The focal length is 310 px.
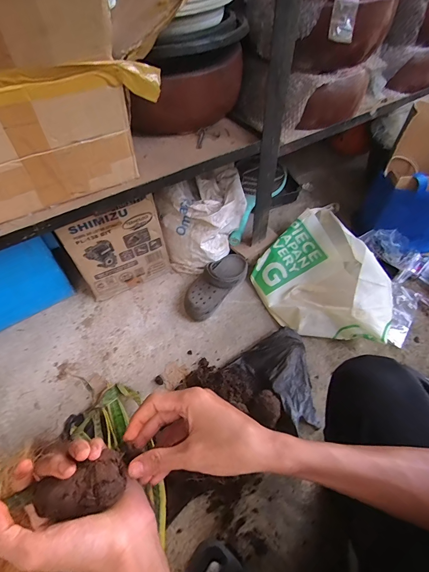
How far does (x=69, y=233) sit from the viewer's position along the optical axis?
723 mm

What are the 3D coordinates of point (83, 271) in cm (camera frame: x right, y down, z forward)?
(-34.4, -3.7, 82.1)

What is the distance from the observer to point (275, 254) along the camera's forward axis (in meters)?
0.929

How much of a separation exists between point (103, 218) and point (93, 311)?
1.053 ft

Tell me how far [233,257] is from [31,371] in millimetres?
634

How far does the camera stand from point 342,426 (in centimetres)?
38.1

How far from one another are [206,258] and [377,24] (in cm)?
67.2

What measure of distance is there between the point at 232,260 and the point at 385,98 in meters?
0.687

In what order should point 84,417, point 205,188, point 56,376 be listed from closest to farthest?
point 84,417 → point 56,376 → point 205,188

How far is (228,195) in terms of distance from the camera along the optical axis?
2.918 ft

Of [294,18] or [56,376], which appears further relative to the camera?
[56,376]

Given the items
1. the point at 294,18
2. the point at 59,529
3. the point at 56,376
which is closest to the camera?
the point at 59,529

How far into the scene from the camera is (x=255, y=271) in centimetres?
94.1

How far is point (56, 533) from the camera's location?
0.225m

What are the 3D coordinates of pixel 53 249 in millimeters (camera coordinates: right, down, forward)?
(-408, -92, 791)

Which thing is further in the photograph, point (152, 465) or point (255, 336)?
point (255, 336)

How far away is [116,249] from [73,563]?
676 millimetres

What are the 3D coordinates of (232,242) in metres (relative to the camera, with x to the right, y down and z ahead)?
(0.056, -0.136, 0.972)

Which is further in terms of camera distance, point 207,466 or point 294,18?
point 294,18

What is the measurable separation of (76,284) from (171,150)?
498 mm

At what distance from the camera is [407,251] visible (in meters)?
0.943

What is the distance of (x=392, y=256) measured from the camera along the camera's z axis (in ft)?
3.129

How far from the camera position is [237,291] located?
95.0 centimetres
